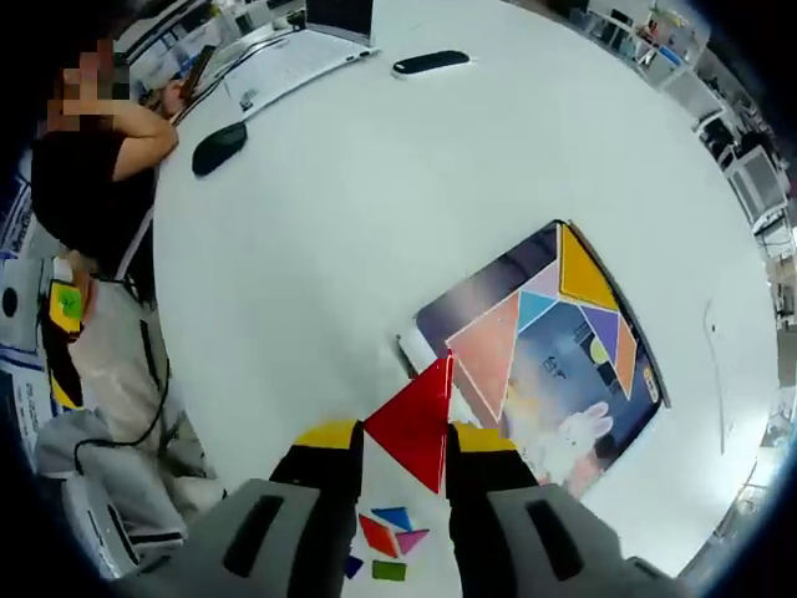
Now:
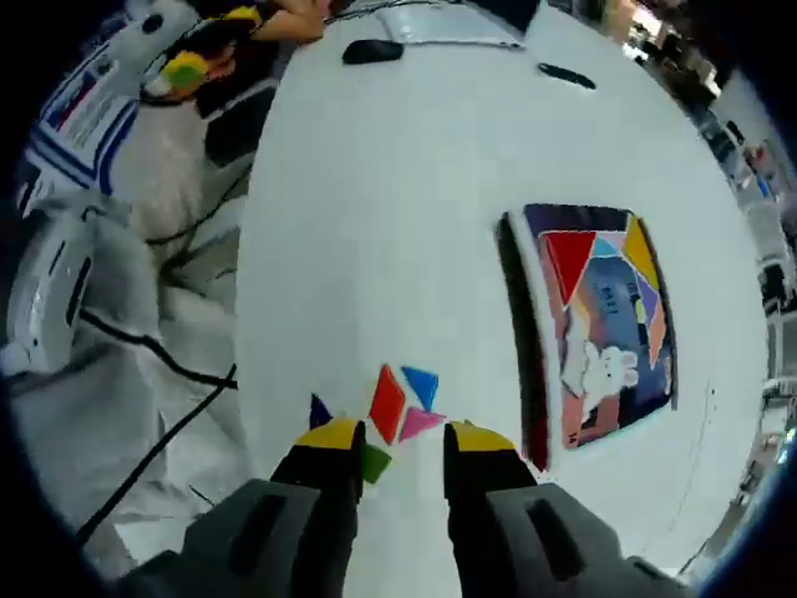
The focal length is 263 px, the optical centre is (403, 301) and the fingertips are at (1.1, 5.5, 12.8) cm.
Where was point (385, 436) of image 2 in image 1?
[390, 555]
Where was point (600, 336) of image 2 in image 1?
[554, 415]
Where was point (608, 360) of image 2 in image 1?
[568, 431]
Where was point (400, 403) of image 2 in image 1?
[386, 532]
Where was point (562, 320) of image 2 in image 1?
[501, 430]
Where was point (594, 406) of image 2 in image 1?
[564, 479]
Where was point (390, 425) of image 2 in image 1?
[389, 548]
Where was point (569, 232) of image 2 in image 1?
[480, 319]
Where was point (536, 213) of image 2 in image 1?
[434, 315]
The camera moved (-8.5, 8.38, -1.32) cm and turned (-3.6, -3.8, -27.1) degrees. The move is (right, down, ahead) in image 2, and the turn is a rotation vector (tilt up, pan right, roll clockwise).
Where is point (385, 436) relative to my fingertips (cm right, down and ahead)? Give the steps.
Match in image 1: (390, 555)
Lens distortion: too large to triangulate
Depth ~ 17.9 cm
Right of the camera ~ -1.3 cm
Down from the camera ~ 10.2 cm
Offset = (right, down, depth) - fingertips = (-1.3, 10.2, 17.9) - (1.1, 5.5, 12.8) = (-2.4, 4.7, 5.1) cm
Would closing now pinch that exact spot? no
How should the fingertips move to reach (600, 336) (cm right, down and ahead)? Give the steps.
Match in image 1: (554, 415)
Lens distortion: too large to triangulate
Depth ~ 16.0 cm
Right of the camera ~ 15.3 cm
Down from the camera ~ 2.8 cm
Offset = (right, down, depth) - fingertips = (15.3, 2.8, 16.0) - (1.1, 5.5, 12.8) = (14.2, -2.7, 3.2) cm
Would closing now pinch that exact spot? no
